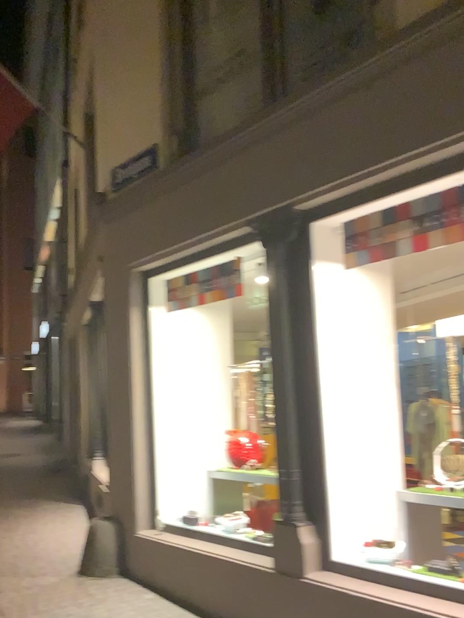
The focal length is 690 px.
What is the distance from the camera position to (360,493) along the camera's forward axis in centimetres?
437

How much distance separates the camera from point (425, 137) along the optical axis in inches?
141

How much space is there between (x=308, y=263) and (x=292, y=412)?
0.96m

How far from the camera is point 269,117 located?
15.0ft

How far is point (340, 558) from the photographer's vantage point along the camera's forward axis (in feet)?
14.1

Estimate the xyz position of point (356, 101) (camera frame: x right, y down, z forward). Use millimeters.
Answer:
(695, -1153, 3936)

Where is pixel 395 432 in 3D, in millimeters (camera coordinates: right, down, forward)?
(1089, 819, 4601)

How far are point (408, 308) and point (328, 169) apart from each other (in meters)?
1.20

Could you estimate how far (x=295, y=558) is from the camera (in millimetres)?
4193

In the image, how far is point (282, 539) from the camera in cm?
432

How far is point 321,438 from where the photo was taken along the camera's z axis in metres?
4.32

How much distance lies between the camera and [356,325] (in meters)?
4.56

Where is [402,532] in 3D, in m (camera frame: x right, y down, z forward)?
(1.06, 1.40, 4.29)

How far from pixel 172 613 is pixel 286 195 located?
119 inches

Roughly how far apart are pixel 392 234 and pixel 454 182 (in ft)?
1.50

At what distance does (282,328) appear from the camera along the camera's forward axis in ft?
14.9
